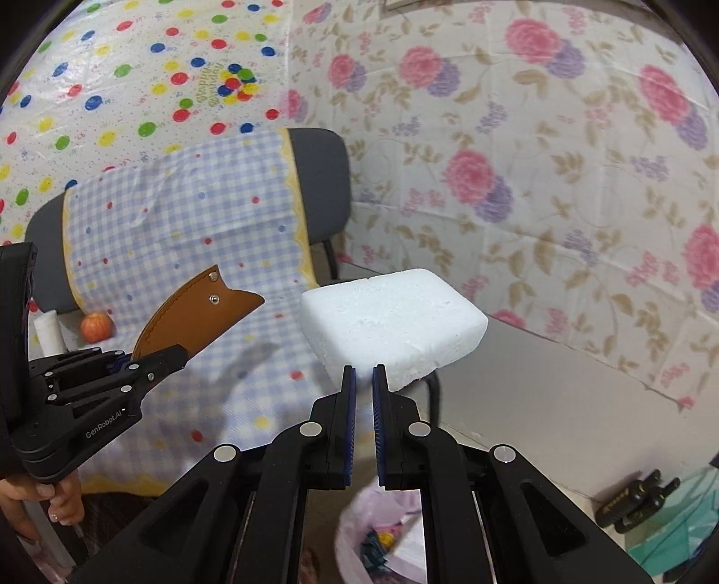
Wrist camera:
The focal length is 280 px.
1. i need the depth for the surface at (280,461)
Around 59 mm
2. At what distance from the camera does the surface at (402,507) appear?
Around 400 mm
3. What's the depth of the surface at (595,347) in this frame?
Around 384 mm
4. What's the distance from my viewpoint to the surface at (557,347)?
Around 449 mm
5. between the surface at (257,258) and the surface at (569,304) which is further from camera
The surface at (257,258)
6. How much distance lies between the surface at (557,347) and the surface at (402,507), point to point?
Around 425 mm
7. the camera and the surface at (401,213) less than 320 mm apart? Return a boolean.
False
